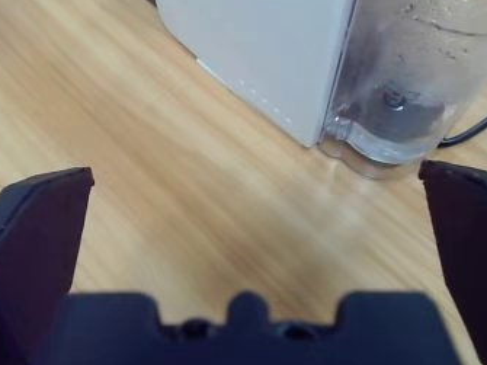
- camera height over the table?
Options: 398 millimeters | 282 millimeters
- 282 millimeters
